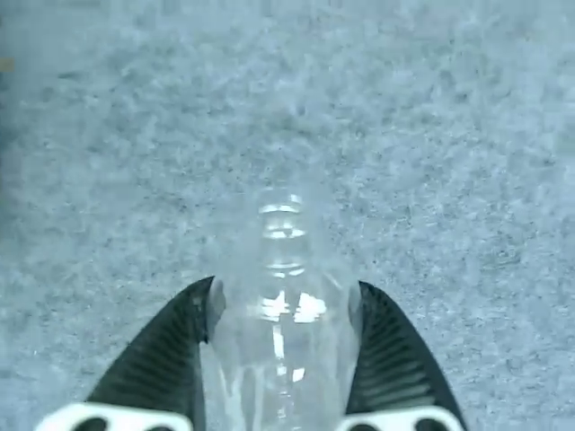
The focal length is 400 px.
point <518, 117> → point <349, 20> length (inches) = 3.2
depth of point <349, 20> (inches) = 6.1
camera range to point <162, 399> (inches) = 3.2
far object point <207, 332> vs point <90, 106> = point <90, 106>
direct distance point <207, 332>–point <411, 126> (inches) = 4.6
